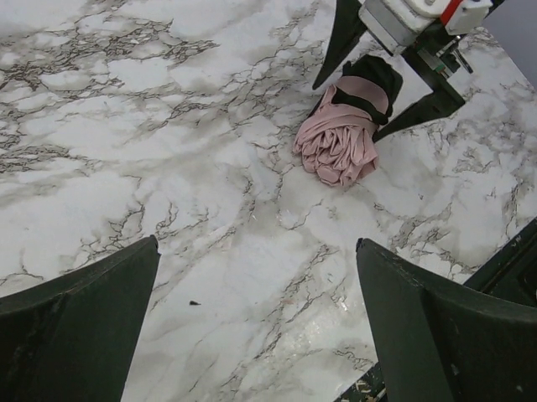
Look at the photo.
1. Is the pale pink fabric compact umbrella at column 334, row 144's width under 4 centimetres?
no
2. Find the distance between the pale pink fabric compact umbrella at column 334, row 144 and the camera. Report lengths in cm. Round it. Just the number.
32
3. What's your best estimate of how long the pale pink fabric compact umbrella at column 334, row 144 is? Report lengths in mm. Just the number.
121
